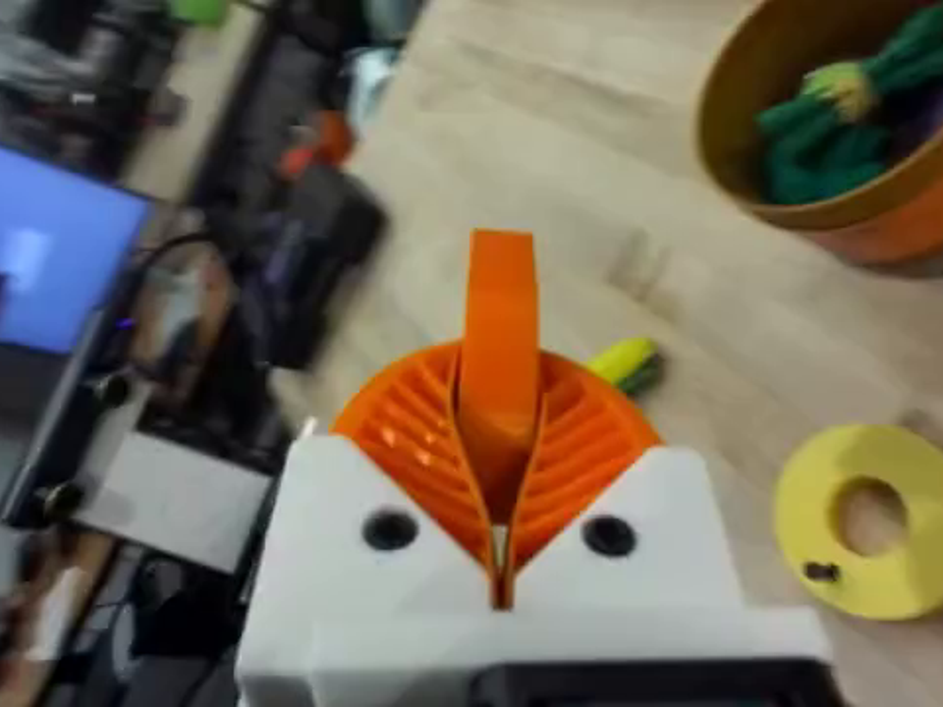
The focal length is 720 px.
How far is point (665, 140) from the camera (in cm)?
54.6
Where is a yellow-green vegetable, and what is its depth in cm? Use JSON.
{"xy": [621, 364], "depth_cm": 46.7}
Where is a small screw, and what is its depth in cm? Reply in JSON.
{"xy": [818, 572], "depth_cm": 33.7}
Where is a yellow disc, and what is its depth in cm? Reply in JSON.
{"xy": [879, 515], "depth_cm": 34.0}
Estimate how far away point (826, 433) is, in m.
0.36
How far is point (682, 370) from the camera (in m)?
0.46
